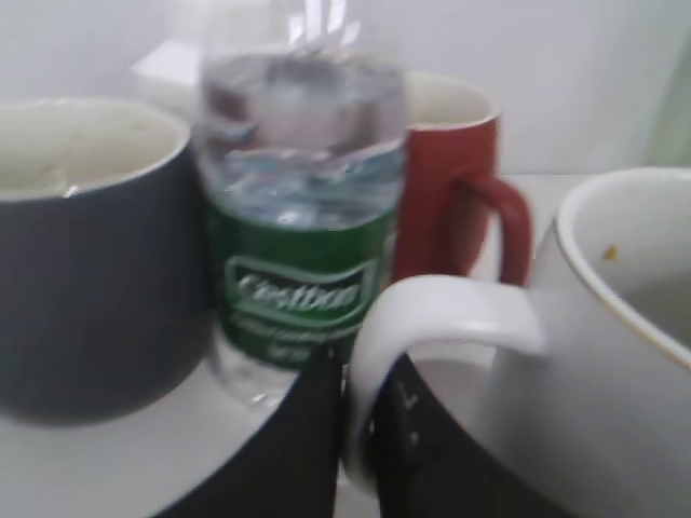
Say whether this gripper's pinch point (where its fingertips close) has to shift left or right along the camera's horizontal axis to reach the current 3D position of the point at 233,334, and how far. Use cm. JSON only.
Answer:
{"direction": "left", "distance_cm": 3.8}

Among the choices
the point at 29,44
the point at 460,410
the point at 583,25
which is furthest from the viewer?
the point at 583,25

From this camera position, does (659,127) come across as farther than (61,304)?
Yes

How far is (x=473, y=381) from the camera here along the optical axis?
0.20 meters

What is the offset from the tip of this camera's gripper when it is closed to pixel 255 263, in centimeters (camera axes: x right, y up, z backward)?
(-2.8, 2.5, -2.7)

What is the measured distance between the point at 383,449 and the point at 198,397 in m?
0.11

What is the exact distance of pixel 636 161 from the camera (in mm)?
386

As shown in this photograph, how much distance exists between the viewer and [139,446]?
0.17 m

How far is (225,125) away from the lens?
0.439ft

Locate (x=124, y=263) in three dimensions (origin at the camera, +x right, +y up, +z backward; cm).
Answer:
(-6.1, -0.7, -14.8)

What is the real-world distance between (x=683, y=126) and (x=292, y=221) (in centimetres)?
35.6

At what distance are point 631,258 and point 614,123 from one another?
0.894 ft

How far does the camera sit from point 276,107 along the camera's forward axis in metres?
0.13

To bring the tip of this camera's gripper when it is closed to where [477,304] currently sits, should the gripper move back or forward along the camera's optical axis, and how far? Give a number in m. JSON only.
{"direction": "back", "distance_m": 0.027}

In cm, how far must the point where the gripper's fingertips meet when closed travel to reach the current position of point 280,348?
4.5

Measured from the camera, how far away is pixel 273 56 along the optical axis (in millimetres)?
131

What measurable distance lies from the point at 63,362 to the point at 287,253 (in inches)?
2.86

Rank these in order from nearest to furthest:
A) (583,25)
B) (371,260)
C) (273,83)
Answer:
(273,83) → (371,260) → (583,25)

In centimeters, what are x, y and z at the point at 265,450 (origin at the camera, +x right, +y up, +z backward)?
(-1.2, -3.0, -7.7)

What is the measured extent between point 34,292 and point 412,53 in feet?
0.80

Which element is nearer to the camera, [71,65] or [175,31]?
[175,31]

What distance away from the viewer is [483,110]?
0.23 metres

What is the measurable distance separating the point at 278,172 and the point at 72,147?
4.08 inches

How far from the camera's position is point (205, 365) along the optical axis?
19.7cm

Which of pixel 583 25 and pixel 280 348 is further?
pixel 583 25

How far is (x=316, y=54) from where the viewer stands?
0.436 feet

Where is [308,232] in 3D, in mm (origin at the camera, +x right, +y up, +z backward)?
(-10, 2, -141)
